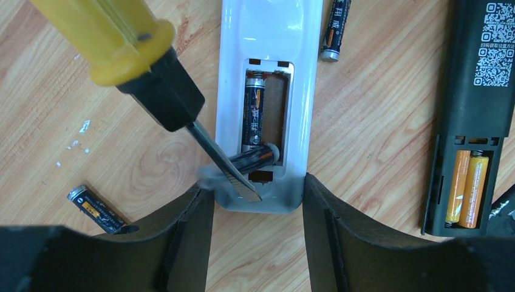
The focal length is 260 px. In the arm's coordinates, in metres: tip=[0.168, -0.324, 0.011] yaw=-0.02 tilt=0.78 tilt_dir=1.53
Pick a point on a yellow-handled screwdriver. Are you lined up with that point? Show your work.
Yellow-handled screwdriver: at (113, 30)
Where the gripper would land if lowered vertically: (259, 179)
Error right in the picture ≈ -0.027 m
Error up in the picture ≈ 0.048 m
Picture right, in the arm's axes = (cos(yaw), sin(yaw)) = (cos(-0.02), sin(-0.02)) = (1.000, -0.020)
Picture up, in the arm's axes = (-sin(yaw), cos(yaw)) = (0.020, 1.000)
Move = error right · picture right + error up · picture up = -0.027 · (1.000, -0.020) + 0.048 · (0.020, 1.000) = (-0.026, 0.049) m
New position = tip + move = (0.168, -0.324) + (-0.026, 0.049) = (0.142, -0.275) m
Distance to move = √((-0.026)² + 0.049²) = 0.055 m
Lined up (within 0.02 m)? 0.055 ≥ 0.02, so no
